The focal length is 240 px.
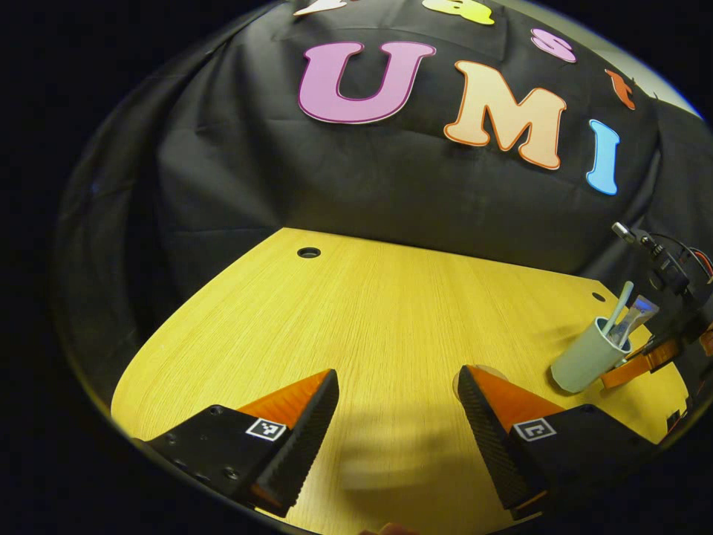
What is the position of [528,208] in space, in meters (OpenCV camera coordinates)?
(0.446, -0.189, 0.495)

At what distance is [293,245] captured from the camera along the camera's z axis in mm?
573

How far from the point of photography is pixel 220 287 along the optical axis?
393mm

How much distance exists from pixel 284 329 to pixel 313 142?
475 mm

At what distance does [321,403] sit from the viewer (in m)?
0.106

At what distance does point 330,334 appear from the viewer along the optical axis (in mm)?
323

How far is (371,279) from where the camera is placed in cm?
46.2

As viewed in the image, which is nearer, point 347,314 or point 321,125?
point 347,314

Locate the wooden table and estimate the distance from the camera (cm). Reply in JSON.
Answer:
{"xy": [372, 319], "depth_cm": 35.5}

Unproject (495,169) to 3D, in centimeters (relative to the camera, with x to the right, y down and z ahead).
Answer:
(32.3, -28.2, 46.3)

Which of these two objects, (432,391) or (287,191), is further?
(287,191)

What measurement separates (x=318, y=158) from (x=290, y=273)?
319 mm

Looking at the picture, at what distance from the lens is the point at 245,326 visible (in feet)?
1.037

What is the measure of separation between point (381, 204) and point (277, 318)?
39.5 centimetres

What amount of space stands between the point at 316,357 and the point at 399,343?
0.118 meters

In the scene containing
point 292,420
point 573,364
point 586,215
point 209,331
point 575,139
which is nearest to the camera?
point 292,420

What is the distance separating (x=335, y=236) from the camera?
64.6 centimetres

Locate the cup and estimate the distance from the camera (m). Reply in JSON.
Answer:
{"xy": [584, 364], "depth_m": 0.174}

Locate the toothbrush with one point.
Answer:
(621, 301)

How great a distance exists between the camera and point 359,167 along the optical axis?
0.526 m
